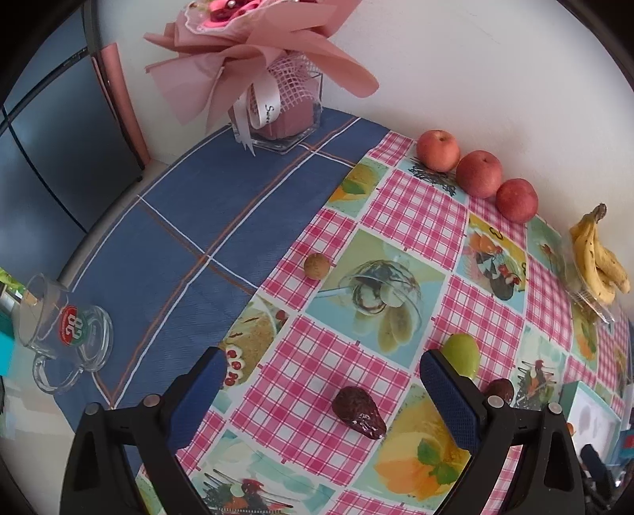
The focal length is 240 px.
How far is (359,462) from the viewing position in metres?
0.166

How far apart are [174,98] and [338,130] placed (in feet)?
0.903

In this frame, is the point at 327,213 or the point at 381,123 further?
the point at 381,123

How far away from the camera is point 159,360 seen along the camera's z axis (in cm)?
19.6

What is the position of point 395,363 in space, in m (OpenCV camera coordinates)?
(0.069, 0.079, 0.208)

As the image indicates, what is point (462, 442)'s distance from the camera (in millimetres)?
62

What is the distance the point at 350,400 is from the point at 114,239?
14.50 inches

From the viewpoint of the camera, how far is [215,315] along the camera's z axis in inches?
8.71

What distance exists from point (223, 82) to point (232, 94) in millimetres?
37

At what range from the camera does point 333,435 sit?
7.01 inches

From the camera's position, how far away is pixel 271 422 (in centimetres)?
18.1

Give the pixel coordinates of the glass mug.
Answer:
(65, 333)

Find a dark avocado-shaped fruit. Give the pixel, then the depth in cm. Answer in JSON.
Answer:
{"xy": [358, 412], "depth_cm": 16.1}

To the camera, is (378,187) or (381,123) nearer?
(378,187)

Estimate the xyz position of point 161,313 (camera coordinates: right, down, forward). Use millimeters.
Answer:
(-171, 37, 218)

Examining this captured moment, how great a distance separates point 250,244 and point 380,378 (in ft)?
0.629

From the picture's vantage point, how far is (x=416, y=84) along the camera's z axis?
289 millimetres

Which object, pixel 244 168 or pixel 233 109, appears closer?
pixel 233 109

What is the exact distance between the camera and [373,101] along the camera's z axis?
1.169 feet
